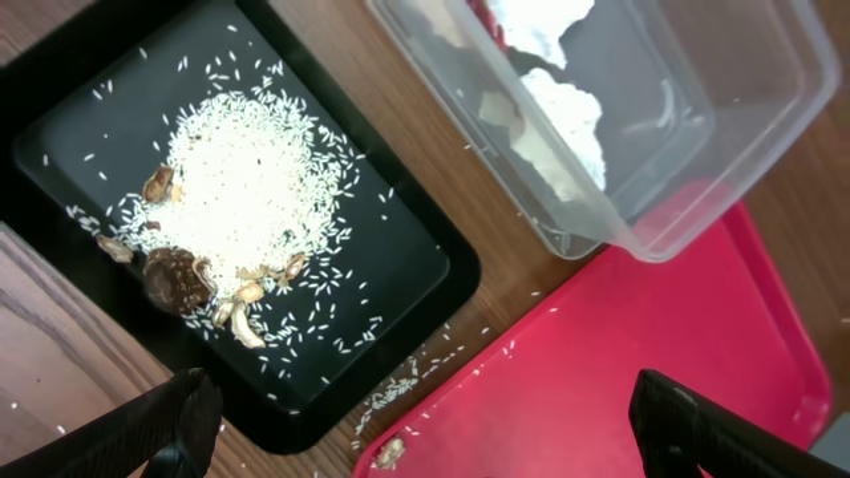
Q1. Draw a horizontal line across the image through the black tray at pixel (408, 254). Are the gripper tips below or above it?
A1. The gripper tips appear below the black tray at pixel (408, 254) in the image.

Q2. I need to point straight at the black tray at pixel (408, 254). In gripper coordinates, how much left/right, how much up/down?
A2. Go 12 mm to the left and 78 mm down.

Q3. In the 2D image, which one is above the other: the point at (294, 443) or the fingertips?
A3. The fingertips appear above the point at (294, 443) in the 2D image.

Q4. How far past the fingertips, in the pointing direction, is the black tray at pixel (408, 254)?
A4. 212 mm more.

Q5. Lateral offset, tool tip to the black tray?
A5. About 12 mm to the left.

